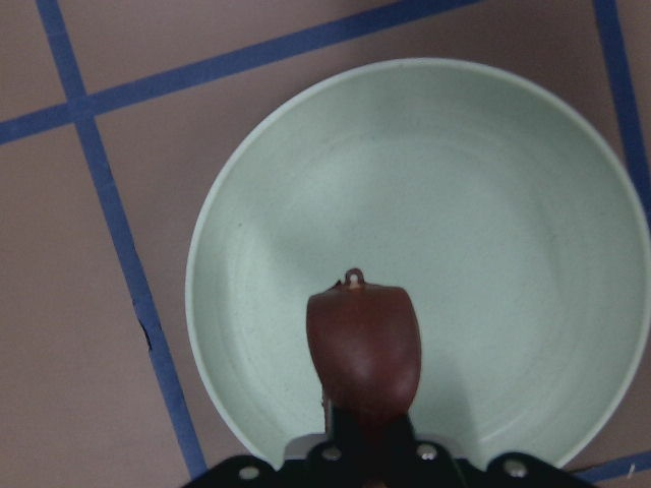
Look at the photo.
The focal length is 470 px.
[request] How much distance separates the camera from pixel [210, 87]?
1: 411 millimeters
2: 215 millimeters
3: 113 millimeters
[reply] 2: 215 millimeters
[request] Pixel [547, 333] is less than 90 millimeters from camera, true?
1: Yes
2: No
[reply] 2: No
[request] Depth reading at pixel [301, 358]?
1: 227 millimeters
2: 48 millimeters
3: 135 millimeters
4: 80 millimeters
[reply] 1: 227 millimeters
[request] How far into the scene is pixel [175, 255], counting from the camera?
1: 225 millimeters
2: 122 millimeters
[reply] 1: 225 millimeters
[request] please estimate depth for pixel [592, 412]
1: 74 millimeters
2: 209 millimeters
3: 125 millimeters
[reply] 2: 209 millimeters
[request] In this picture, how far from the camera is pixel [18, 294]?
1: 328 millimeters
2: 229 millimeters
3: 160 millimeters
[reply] 2: 229 millimeters
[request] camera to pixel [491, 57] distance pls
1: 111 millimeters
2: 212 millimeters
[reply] 2: 212 millimeters
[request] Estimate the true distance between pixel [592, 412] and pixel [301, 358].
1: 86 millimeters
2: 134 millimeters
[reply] 2: 134 millimeters
